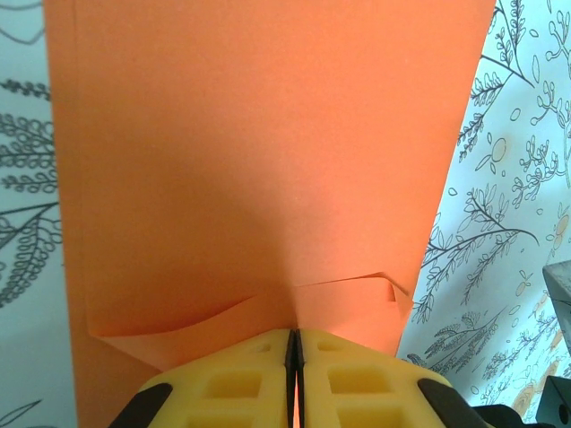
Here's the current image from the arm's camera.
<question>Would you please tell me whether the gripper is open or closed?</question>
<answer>Closed, or nearly so</answer>
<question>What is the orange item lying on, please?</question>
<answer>A white surface with a plant pattern</answer>
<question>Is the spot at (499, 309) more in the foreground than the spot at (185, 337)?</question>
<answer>no</answer>
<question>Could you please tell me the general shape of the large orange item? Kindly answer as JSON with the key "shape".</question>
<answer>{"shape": "rectangular"}</answer>
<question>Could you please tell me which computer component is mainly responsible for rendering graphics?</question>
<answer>The GPU (graphics processing unit)</answer>
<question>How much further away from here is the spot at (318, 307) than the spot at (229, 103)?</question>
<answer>3.0 centimetres</answer>
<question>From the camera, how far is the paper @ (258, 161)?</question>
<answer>7.3 centimetres</answer>
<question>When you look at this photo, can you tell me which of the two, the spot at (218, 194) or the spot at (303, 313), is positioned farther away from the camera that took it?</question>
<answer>the spot at (303, 313)</answer>
